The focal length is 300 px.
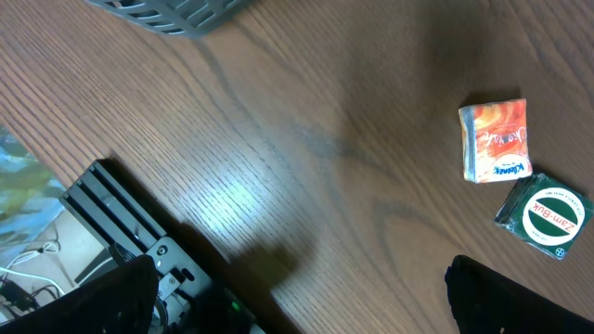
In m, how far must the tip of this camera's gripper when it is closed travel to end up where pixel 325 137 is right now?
0.226

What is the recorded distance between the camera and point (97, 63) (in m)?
0.315

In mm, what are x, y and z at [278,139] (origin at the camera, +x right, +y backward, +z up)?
(-21, -312, 29)

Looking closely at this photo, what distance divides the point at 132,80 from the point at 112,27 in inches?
2.28

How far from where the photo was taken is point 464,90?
0.988ft

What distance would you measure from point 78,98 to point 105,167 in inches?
3.24

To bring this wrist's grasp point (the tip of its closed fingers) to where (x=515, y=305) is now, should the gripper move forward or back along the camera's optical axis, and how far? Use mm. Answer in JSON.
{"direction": "back", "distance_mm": 29}

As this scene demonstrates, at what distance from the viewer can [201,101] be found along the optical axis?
0.313 metres

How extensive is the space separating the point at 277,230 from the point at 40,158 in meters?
0.271

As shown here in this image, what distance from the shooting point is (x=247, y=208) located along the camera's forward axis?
0.319 meters

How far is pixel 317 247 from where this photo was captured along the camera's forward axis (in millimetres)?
318

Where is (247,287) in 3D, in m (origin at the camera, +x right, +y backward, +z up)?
(-0.056, -0.325, -0.129)

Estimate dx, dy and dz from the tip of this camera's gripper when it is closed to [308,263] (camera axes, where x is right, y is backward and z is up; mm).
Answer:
(11, -225, -67)

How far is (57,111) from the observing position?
0.321 m

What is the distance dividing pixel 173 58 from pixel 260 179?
15.5 cm

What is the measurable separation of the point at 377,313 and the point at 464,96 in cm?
24.2

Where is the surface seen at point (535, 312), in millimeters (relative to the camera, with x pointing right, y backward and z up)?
(49, -61, -30)

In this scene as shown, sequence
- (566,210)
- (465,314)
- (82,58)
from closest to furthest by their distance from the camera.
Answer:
(465,314)
(566,210)
(82,58)

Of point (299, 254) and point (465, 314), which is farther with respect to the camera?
point (299, 254)

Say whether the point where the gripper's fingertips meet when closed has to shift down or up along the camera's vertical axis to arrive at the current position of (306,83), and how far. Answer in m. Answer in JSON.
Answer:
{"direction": "up", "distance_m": 0.119}

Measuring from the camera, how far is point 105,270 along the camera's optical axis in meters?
0.326

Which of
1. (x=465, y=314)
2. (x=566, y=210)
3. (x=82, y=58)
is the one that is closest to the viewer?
(x=465, y=314)

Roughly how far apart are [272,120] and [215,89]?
67 mm

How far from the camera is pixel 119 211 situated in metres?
0.305

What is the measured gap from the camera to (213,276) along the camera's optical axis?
31.1 cm
